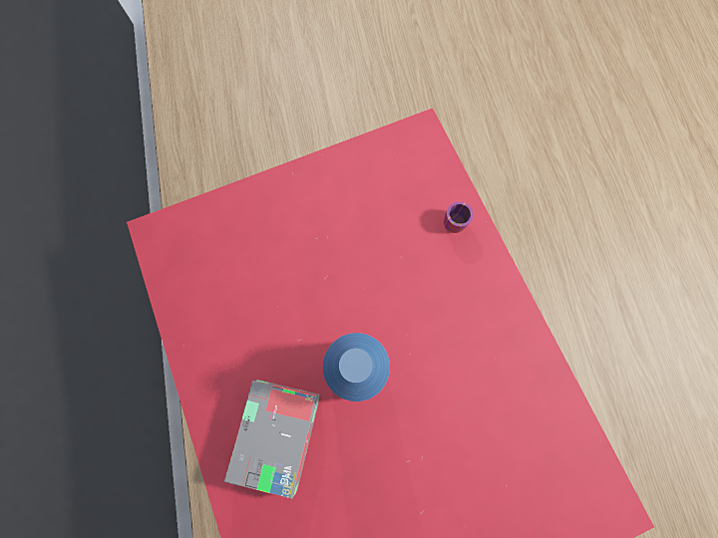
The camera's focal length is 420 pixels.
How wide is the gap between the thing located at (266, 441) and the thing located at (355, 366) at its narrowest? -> 20 mm.
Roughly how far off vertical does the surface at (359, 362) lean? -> 90°.
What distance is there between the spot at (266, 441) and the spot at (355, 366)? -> 159 mm.
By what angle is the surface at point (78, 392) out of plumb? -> 0°.
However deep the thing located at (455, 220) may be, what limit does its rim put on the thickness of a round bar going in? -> 27 mm.
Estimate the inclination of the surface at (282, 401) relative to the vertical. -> 90°.
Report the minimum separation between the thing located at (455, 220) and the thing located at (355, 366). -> 178 mm.
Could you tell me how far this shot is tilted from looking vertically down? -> 14°.
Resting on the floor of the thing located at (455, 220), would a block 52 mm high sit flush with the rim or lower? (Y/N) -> N.
